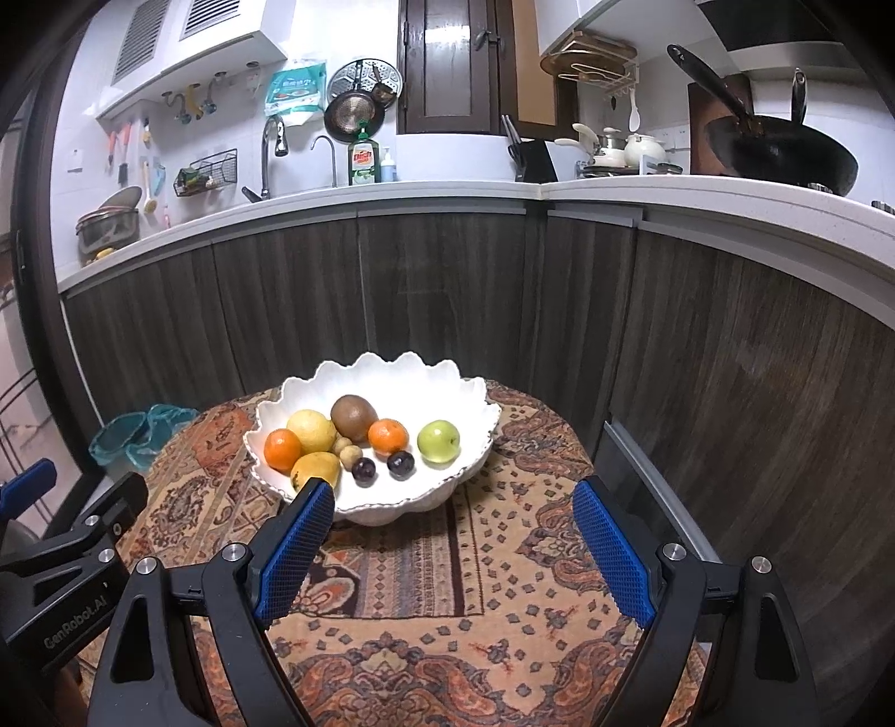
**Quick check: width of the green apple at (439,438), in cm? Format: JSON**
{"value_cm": 4.6}

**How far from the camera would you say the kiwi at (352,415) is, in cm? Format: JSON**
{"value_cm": 39.5}

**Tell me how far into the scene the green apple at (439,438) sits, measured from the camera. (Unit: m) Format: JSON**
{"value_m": 0.367}

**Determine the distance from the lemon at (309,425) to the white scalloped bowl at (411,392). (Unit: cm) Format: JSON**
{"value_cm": 15.8}

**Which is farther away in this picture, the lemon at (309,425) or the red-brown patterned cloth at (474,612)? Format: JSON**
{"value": "lemon"}

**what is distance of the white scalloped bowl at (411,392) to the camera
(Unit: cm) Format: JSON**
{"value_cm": 48.0}

